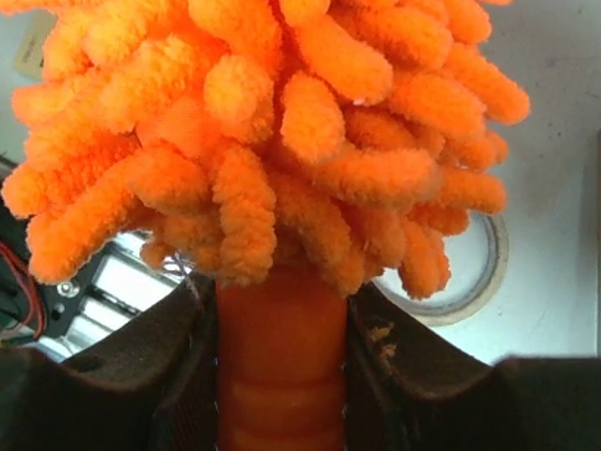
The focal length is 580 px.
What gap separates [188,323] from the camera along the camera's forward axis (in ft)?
0.32

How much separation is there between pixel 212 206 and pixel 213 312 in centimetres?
2.7

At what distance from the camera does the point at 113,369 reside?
0.08 m

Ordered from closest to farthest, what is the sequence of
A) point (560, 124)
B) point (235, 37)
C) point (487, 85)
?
point (235, 37), point (487, 85), point (560, 124)

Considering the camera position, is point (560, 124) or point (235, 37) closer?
point (235, 37)

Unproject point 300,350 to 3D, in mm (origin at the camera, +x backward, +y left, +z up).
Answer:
(-105, 0, -22)

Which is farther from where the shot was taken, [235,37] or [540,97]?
[540,97]

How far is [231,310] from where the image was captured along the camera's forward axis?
10.7 centimetres

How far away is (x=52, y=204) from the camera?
88 millimetres

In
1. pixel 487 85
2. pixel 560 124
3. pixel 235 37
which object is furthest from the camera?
pixel 560 124

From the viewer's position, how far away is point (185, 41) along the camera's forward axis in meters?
0.08

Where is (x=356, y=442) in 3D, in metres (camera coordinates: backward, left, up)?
(-0.099, -0.009, -0.036)

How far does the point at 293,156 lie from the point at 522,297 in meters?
0.30

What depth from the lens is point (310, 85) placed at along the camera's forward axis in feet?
0.28

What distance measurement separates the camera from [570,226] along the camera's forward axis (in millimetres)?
350

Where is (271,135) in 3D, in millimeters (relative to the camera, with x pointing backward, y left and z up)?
(-86, 4, 13)

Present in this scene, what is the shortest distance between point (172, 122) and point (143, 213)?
0.01 metres

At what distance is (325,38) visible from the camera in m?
0.08

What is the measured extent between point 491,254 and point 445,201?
0.846 feet

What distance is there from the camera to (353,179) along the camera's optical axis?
87 mm

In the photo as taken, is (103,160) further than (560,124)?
No

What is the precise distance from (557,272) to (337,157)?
306 mm

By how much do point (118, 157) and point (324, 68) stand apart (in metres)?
0.03
